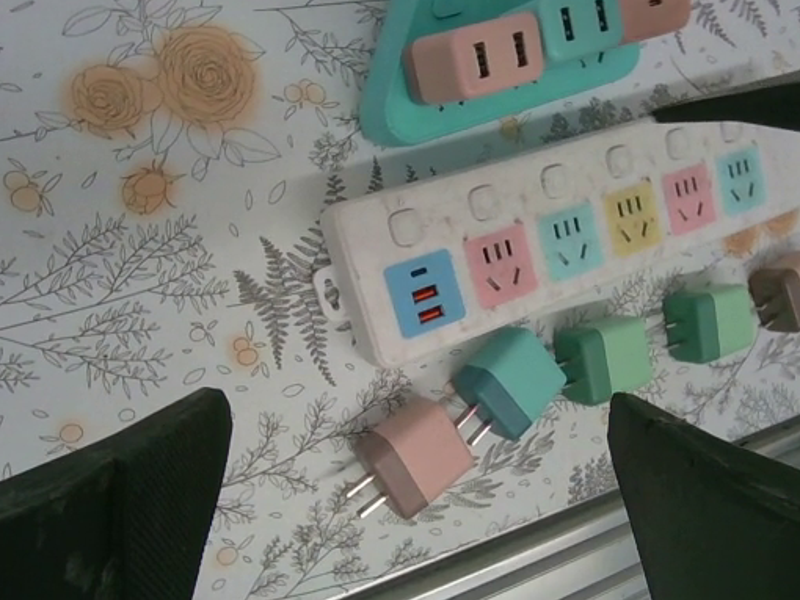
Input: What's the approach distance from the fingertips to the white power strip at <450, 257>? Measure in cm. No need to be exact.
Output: 13 cm ahead.
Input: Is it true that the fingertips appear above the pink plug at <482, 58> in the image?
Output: No.
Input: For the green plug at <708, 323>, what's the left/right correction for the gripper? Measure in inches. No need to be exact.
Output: I'd say 7 in to the right.
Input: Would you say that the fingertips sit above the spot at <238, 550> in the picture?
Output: Yes.
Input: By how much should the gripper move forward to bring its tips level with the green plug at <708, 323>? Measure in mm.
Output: Estimated 152 mm.
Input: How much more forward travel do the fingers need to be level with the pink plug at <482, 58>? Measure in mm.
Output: Still 145 mm.
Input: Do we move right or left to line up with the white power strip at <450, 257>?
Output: Right for the white power strip at <450, 257>.
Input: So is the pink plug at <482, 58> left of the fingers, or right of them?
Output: Pretty sure it's right.
